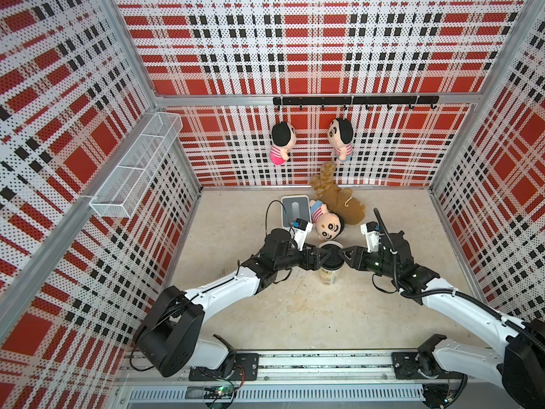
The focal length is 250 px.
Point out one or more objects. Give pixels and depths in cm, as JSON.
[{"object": "pink hanging plush doll", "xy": [283, 135], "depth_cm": 95.9}, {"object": "brown plush teddy bear", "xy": [339, 200], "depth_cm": 103.4}, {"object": "blue striped hanging plush doll", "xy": [340, 132], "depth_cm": 93.3}]
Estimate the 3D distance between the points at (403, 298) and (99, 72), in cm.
116.9
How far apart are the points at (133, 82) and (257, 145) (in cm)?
47.2
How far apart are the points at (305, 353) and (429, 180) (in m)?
0.985
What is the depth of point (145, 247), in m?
0.881
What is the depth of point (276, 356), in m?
0.782
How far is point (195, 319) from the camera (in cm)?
42.8
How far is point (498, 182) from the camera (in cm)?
86.6
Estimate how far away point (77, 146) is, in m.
0.623
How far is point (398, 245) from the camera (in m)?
0.611
